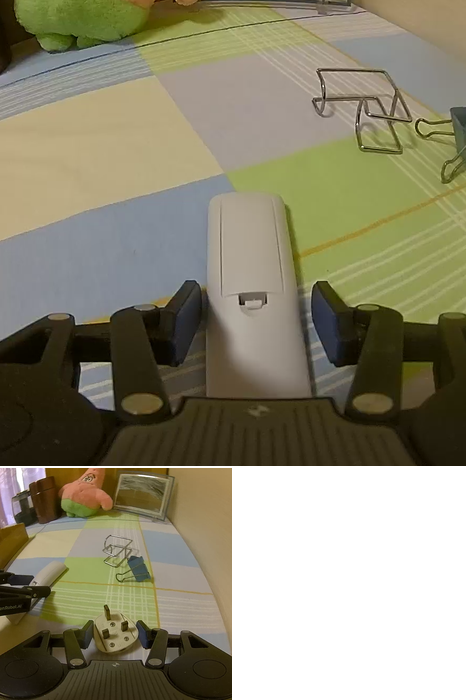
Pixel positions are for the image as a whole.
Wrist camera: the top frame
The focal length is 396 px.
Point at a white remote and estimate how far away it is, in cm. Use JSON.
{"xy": [250, 283], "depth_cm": 15.2}
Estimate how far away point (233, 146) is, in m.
0.247
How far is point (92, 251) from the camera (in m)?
0.187
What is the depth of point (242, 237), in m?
0.168
